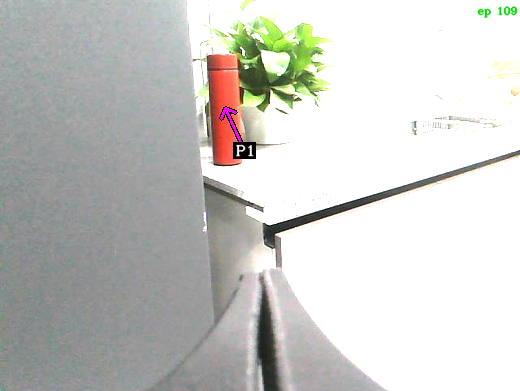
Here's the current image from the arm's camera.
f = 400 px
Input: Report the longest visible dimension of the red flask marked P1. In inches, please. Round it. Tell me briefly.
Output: close to 10 inches
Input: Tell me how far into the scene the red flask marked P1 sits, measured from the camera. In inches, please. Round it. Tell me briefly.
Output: It's roughly 34 inches from the lens.
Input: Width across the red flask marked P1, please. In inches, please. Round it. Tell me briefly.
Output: Something like 3 inches.
